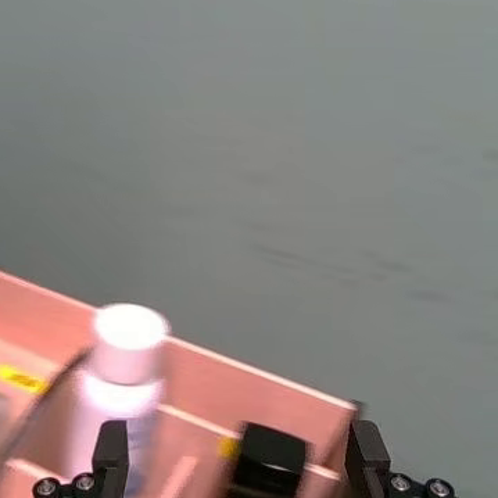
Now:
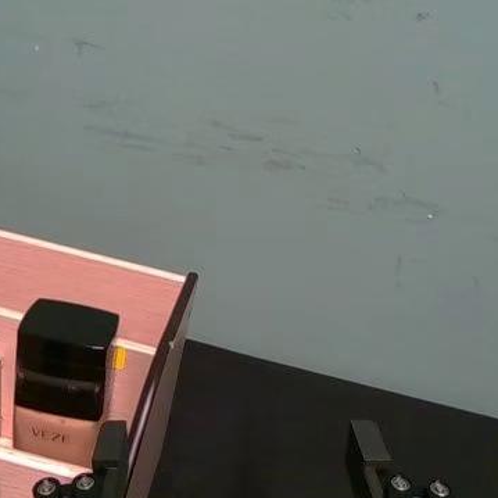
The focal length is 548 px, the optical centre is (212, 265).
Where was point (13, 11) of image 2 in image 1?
[203, 150]
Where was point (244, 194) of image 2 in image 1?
[391, 318]
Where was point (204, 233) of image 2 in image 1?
[348, 348]
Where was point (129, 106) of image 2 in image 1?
[293, 232]
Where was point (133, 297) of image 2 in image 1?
[304, 417]
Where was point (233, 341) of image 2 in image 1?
hidden
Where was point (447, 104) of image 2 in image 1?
out of view
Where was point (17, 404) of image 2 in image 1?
out of view
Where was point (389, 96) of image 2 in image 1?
out of view
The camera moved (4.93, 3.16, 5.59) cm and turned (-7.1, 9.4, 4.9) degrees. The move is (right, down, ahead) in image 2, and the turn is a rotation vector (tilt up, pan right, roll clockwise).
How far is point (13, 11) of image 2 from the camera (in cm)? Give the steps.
Same point in image 1: (203, 150)
Lens distortion: small
With the camera's turn undone = (203, 150) rotated by (7.1, -9.4, -4.9) degrees = (97, 79)
Disparity in x = 97 - 13 = 84 px
Pixels from centre = 97 - 212 = -115 px
Depth = (focal length × move right - pixels from centre × move ahead) / disparity = (548 × 4.93 - (-115) × 5.59) / 84 = (2701.64 - (-642.85)) / 84 = 3344.49 / 84 = 39.8 cm
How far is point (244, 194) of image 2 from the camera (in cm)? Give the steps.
Same point in image 1: (391, 318)
Lens distortion: small
With the camera's turn undone = (391, 318) rotated by (7.1, -9.4, -4.9) degrees = (296, 238)
Disparity in x = 296 - 244 = 52 px
Pixels from centre = 296 - 212 = 84 px
Depth = (focal length × move right - pixels from centre × move ahead) / disparity = (548 × 4.93 - 84 × 5.59) / 52 = (2701.64 - 469.56) / 52 = 2232.08 / 52 = 42.9 cm
